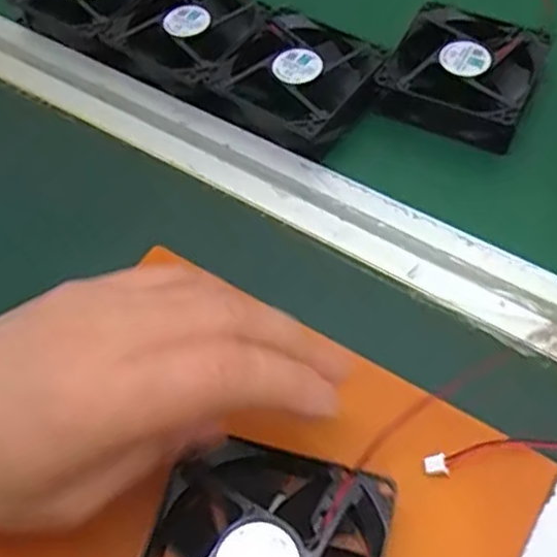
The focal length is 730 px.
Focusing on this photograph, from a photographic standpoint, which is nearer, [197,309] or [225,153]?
[197,309]

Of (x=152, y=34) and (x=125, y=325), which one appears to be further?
(x=152, y=34)

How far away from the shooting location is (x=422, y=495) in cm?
28.7

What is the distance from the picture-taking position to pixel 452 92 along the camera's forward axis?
40.3 cm

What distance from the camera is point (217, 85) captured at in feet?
1.356

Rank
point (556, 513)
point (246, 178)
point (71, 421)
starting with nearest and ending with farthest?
point (71, 421) → point (556, 513) → point (246, 178)

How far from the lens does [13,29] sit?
493mm

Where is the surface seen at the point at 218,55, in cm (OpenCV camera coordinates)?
(-3.6, -13.2, 42.4)

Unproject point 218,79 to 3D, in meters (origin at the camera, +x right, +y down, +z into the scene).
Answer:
(-0.035, -0.114, 0.414)

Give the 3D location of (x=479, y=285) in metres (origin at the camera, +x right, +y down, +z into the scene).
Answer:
(0.098, 0.003, 0.359)

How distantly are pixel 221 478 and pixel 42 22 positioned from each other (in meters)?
0.350

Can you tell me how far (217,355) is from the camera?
212 mm

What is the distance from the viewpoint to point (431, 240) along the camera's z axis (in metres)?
0.373

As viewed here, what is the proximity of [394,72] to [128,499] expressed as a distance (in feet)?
0.871

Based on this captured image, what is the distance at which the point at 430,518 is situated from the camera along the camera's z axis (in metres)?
0.285

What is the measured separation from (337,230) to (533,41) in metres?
0.164

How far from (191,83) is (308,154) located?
0.081 metres

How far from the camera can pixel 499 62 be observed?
16.02 inches

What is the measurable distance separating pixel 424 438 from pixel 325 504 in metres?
0.049

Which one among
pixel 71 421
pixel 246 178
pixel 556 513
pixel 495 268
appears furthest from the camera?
pixel 246 178

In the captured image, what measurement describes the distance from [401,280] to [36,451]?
19.9 centimetres

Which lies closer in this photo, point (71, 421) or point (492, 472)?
point (71, 421)

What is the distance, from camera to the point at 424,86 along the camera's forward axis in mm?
404
